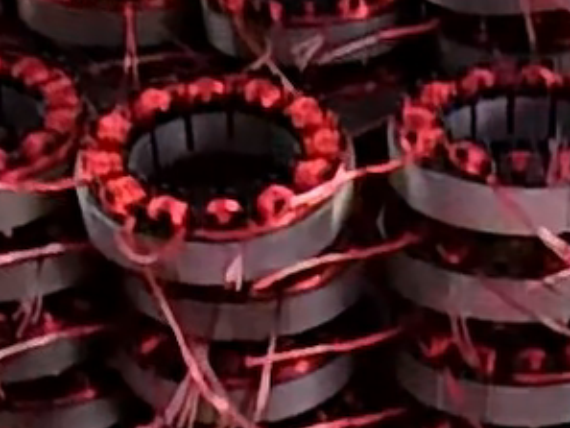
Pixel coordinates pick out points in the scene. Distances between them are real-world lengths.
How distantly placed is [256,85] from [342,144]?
46mm

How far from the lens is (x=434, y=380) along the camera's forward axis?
42.4cm

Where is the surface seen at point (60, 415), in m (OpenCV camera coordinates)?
(-0.081, 0.072, 0.463)

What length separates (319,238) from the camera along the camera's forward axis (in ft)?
1.331

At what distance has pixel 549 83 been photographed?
445 millimetres

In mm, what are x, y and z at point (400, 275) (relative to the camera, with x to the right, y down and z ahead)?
(37, 20, 424)

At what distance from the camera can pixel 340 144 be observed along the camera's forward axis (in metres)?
0.413

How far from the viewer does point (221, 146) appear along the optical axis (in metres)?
0.449

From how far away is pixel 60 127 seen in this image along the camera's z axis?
0.431 m

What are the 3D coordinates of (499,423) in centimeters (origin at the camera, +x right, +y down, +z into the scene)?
(7.0, 6.8, 42.0)

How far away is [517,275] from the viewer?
0.403 meters

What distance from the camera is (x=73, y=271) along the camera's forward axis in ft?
1.490

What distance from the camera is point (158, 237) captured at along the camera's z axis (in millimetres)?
386
